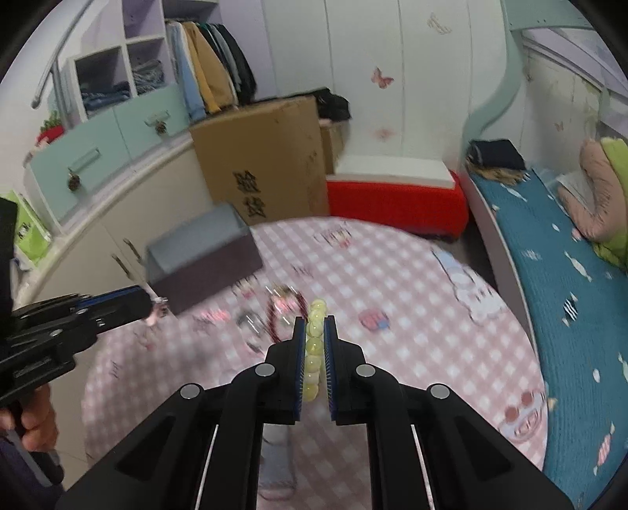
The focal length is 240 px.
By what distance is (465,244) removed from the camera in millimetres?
1241

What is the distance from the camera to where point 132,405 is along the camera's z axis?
18.6 cm

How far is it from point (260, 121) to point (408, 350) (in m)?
0.782

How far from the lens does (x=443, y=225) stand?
1198mm

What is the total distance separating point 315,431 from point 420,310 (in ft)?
0.537

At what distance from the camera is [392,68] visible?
95.6 centimetres

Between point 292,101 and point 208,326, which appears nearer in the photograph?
point 208,326

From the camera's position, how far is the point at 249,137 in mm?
749

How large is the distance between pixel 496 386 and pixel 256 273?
31.4cm

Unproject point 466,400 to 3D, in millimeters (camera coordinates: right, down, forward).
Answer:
(138, 125, 162)

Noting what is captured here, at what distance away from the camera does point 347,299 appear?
0.267m

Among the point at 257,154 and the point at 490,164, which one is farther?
the point at 490,164

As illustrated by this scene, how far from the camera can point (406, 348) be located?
0.214 meters

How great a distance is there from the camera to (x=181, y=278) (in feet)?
0.832

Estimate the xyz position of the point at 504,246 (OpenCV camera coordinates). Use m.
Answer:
(0.700, -0.061, 0.697)

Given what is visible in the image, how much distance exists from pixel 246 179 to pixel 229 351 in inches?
31.33

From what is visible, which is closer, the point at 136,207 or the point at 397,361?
the point at 397,361

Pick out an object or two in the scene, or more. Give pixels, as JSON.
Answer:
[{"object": "pale yellow bead bracelet", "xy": [314, 345]}, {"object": "dark red bead bracelet", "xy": [285, 314]}]
